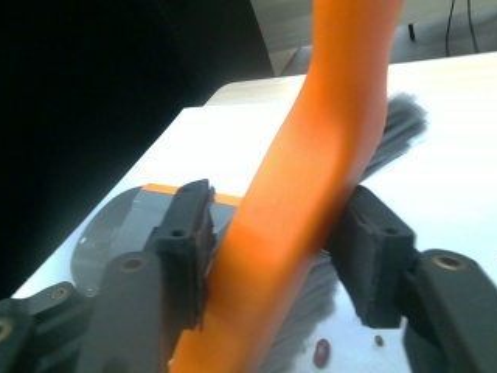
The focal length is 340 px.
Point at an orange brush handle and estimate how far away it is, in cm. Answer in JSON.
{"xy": [326, 139], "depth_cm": 7.9}
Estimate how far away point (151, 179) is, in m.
0.45
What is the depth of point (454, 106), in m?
0.30
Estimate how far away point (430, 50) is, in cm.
150.5
